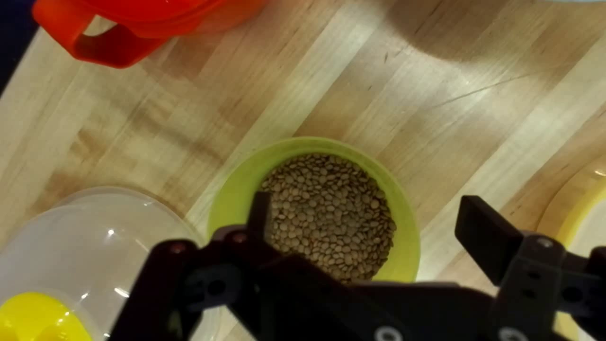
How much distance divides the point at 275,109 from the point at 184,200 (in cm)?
9.5

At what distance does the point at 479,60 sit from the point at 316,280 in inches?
7.31

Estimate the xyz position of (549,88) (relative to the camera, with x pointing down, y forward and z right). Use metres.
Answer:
(-0.048, 0.205, 0.146)

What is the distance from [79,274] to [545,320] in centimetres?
27.7

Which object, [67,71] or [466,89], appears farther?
[67,71]

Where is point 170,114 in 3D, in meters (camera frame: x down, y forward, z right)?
(-0.040, 0.249, -0.096)

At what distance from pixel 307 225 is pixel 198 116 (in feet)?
0.355

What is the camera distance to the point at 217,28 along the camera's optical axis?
19.3 centimetres

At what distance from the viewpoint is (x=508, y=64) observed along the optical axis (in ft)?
0.681

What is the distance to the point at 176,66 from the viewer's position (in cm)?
24.4

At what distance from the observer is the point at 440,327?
0.082 meters

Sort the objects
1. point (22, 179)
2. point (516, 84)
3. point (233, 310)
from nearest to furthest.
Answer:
point (233, 310), point (516, 84), point (22, 179)

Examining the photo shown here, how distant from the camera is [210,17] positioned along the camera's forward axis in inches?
6.51

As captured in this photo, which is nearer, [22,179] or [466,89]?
[466,89]

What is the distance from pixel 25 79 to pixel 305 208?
23.9 centimetres

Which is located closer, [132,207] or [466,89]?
[466,89]

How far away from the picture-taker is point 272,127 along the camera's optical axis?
0.237m

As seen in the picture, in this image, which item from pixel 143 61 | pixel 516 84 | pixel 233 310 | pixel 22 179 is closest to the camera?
pixel 233 310

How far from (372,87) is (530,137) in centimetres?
10.0

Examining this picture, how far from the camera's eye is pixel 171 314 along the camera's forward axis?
0.082m

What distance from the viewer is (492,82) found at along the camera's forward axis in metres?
0.210

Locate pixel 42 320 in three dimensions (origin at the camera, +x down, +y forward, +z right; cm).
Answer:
(9.8, 22.6, -17.0)

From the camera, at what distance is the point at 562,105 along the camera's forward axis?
0.205 meters
